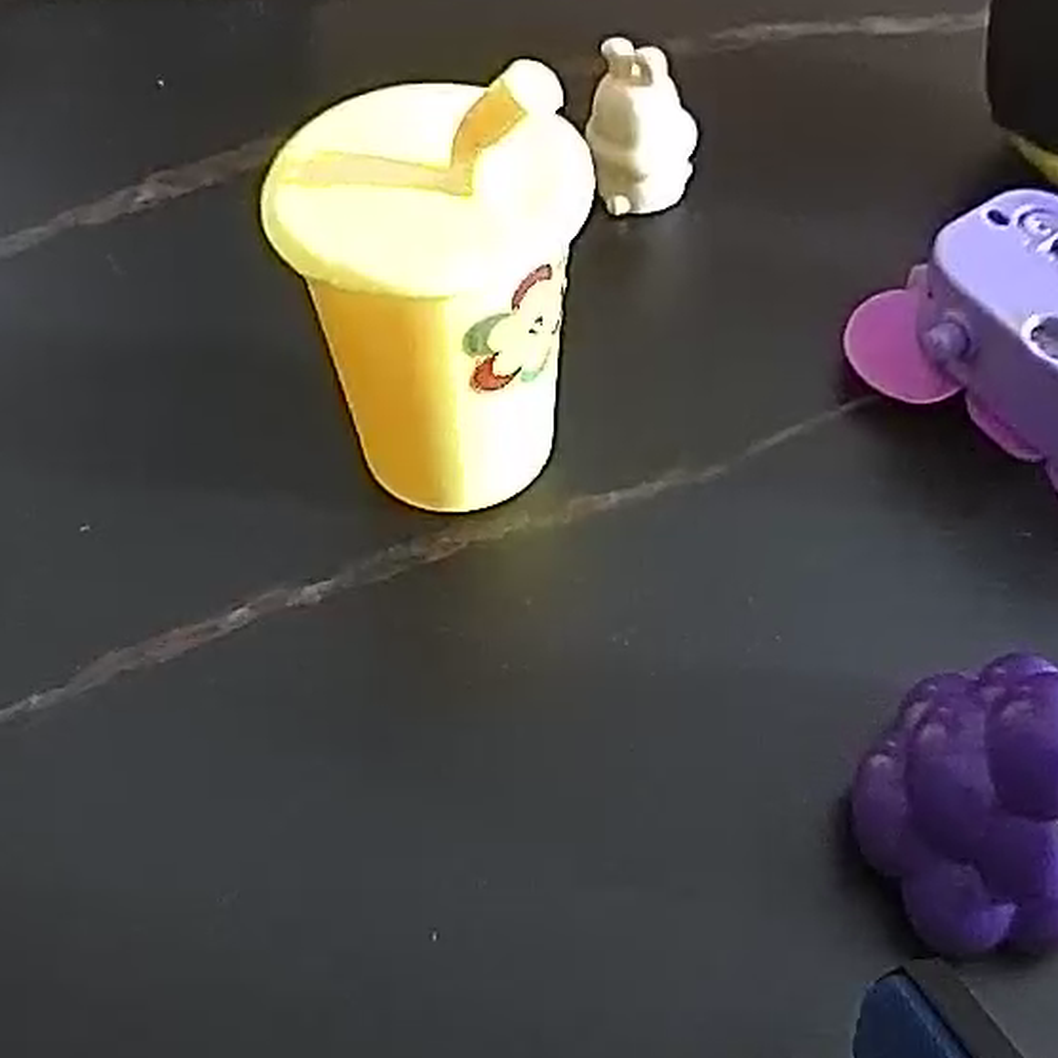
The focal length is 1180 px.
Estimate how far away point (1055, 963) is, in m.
0.132
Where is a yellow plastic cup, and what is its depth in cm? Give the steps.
Position in the image: (431, 212)
Endpoints: (328, 343), (574, 235)
Size in the image = sqrt((574 - 328)^2 + (343 - 235)^2) = 269 px
Actual size ≈ 3.4 cm
Depth = focal length * actual size / size in the image = 1180 * 3.4 / 269 = 14.9 cm
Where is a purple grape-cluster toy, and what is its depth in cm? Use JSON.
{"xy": [1001, 796], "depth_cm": 12.1}
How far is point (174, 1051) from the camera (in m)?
0.145
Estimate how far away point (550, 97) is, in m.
0.123
